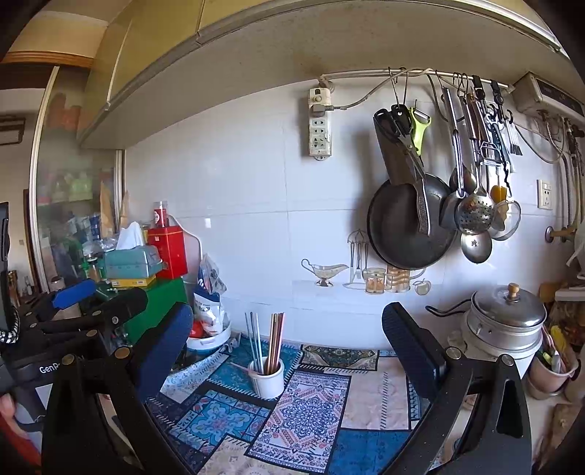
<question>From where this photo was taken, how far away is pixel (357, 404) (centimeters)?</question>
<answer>44.8 centimeters</answer>
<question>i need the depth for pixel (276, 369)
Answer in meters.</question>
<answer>0.531 meters</answer>
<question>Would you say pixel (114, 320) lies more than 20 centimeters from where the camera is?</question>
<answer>nope</answer>
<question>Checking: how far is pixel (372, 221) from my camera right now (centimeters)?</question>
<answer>51.0 centimeters</answer>
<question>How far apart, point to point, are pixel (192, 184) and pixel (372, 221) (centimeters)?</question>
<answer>62.1 centimeters</answer>
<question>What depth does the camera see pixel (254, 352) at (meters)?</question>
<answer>0.557 meters</answer>
